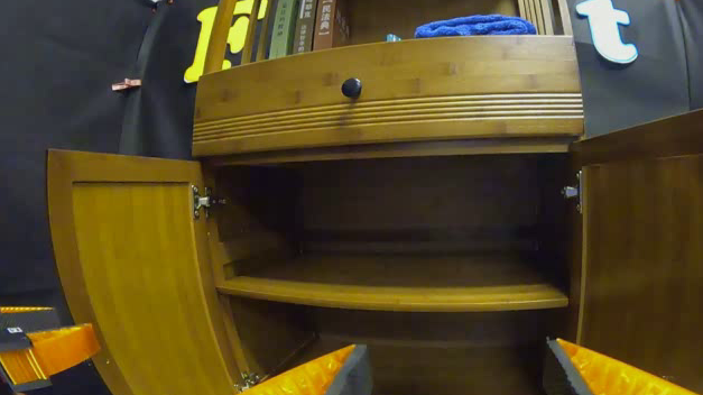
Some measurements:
> Say which is more distant from the camera: the shoe cabinet near <403, 111> or the spot at pixel <158, 123>.
spot at pixel <158, 123>
> Tell me which of the spot at pixel <396, 196> and the spot at pixel <564, 34> sits nearer to the lens.
spot at pixel <564, 34>
> what is distance of the single knob near <351, 89> to the camera
[centimetres] Just the number.
15.8
